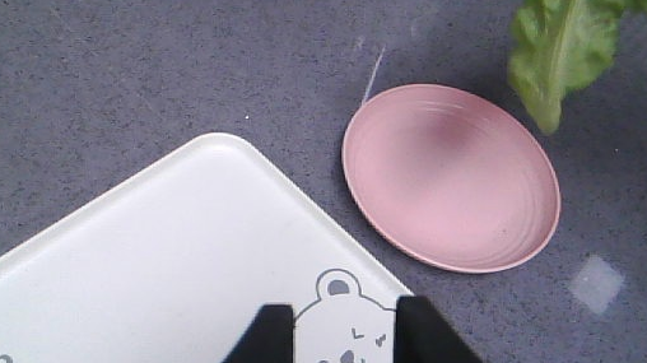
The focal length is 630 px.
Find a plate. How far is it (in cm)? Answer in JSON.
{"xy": [455, 184], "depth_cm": 55.3}
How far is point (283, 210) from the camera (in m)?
0.50
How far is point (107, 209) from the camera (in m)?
0.47
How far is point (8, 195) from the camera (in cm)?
46.2
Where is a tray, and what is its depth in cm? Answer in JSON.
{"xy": [88, 331], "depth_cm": 41.5}
